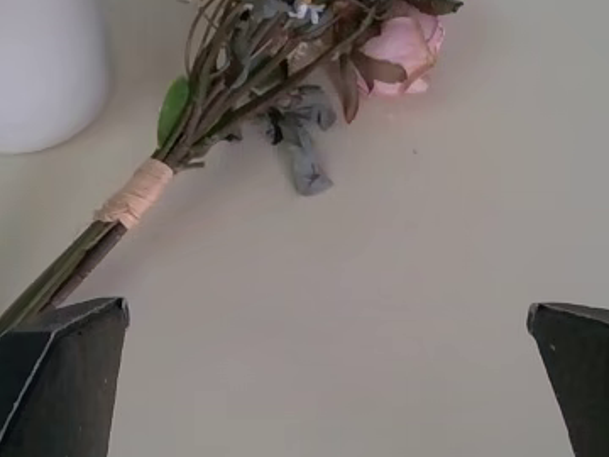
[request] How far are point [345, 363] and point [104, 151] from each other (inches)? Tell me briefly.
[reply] Just about 5.2 inches.
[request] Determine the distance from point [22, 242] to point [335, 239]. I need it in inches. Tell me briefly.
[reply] I get 4.9 inches.
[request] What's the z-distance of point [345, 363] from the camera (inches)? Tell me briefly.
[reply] Looks like 9.9 inches.
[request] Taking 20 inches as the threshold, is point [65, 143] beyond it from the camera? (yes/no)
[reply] no
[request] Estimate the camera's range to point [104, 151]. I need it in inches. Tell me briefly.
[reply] That's 11.0 inches.
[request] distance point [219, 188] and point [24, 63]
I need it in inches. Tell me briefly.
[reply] ~3.5 inches
